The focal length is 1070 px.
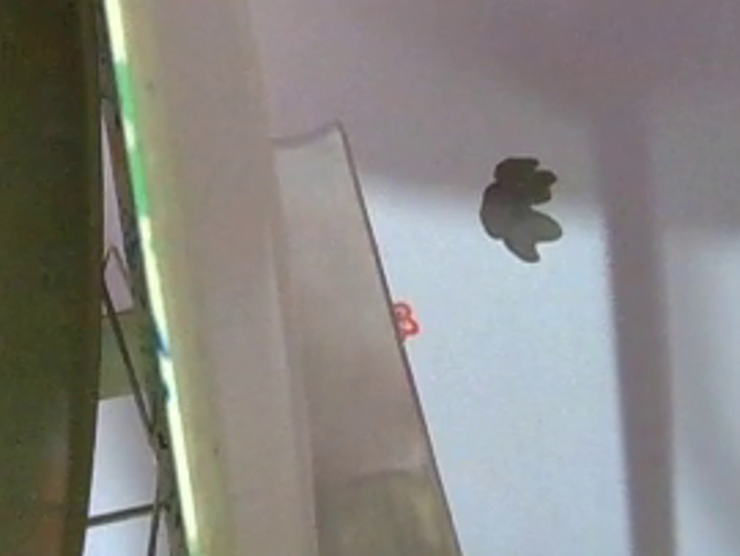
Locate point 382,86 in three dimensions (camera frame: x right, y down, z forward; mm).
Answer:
(4, -72, 400)

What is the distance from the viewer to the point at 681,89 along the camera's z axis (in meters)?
0.336

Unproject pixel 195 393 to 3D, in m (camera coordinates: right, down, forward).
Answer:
(-0.010, 0.006, 0.061)

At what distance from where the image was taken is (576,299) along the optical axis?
0.400 meters

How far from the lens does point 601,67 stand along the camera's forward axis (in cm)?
34.7

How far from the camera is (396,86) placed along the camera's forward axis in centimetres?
39.6

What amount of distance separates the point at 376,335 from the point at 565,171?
0.221m

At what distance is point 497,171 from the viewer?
39.1cm

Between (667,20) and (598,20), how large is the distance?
0.022m

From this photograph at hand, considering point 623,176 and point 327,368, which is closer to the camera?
point 327,368

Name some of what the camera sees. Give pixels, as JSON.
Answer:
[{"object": "clear rack bar", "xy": [357, 357]}]

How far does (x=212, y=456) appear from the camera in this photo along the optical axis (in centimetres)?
6.1

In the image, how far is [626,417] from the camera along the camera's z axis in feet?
1.360

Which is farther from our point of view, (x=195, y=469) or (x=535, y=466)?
(x=535, y=466)

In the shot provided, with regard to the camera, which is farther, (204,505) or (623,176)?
(623,176)

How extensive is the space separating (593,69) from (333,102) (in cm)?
11.0

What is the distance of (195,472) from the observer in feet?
0.201

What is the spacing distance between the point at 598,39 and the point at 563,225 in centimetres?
7.2
